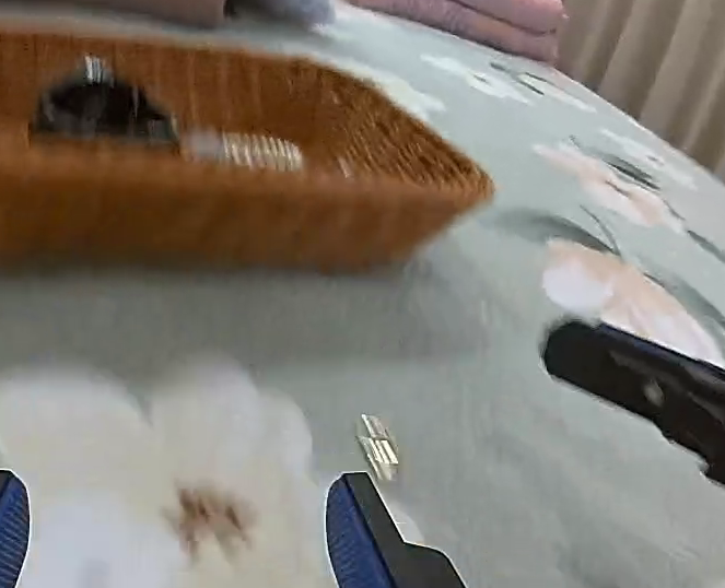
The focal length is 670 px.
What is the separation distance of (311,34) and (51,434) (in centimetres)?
80.6

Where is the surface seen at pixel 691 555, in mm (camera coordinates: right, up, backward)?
(158, -113, -267)

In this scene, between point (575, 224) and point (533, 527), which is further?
point (575, 224)

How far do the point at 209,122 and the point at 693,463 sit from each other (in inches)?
13.80

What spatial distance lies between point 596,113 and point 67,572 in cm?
134.3

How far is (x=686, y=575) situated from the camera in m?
0.26

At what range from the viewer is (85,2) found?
64.1 cm

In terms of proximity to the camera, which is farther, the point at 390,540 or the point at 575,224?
the point at 575,224

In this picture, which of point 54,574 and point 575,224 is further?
point 575,224

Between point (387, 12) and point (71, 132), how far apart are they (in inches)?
49.71

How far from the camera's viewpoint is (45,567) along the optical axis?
0.512 ft

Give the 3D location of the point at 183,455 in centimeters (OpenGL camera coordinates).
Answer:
(-5.7, -5.3, -20.9)

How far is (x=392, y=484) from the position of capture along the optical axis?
0.24 metres

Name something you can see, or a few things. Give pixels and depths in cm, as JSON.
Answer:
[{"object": "wicker basket", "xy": [176, 219], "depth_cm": 26.1}]

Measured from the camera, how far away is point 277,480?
0.22 m

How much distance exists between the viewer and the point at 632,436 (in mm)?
325

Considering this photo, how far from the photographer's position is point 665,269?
1.897 feet

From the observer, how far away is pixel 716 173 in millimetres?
1789
